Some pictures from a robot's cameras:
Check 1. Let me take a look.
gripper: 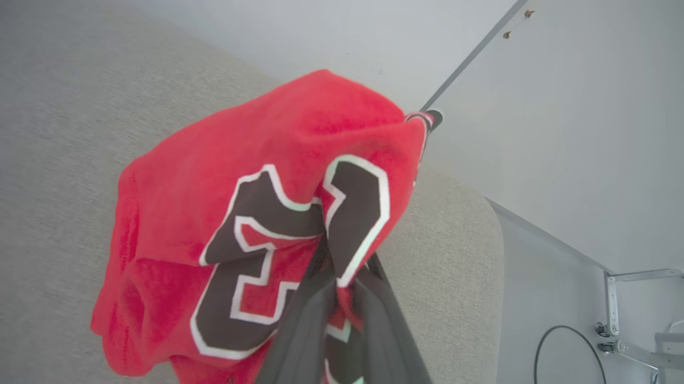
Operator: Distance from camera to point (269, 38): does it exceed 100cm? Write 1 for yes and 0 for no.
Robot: 0
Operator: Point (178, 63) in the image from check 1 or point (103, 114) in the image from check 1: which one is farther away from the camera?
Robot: Point (178, 63) in the image from check 1
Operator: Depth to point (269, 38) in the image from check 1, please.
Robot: Around 47.8cm
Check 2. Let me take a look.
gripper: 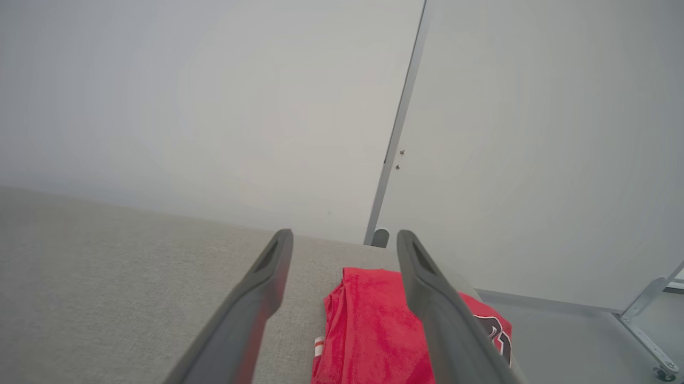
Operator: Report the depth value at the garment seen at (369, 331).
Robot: Around 25.7cm
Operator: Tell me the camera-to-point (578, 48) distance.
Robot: Around 53.8cm
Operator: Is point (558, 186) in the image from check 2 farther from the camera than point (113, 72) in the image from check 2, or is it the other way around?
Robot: Point (558, 186) in the image from check 2
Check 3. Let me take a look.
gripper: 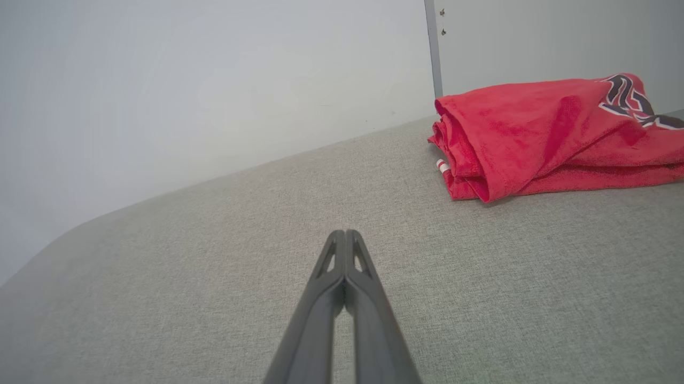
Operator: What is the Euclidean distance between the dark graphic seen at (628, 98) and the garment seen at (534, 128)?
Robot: Around 10.1cm
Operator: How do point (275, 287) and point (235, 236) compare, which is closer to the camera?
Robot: Point (275, 287)
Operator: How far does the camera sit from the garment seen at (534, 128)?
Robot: Around 23.1cm
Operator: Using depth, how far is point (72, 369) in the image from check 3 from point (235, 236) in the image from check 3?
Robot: Around 19.1cm
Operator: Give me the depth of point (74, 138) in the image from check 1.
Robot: Around 21.3cm
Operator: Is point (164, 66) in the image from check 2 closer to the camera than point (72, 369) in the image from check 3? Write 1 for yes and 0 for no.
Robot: 0
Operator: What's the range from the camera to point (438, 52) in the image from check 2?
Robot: Around 53.9cm
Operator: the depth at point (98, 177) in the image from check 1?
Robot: Around 21.0cm
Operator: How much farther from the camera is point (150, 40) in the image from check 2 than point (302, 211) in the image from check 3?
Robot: 19.1cm
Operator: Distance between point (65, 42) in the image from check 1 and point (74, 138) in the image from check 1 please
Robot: Around 11.9cm
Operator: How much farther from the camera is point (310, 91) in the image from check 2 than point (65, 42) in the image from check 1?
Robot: 29.9cm
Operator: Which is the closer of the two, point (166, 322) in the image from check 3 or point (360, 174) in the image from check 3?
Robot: Point (166, 322) in the image from check 3
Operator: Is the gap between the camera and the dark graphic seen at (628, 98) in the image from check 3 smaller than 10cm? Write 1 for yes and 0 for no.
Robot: 0
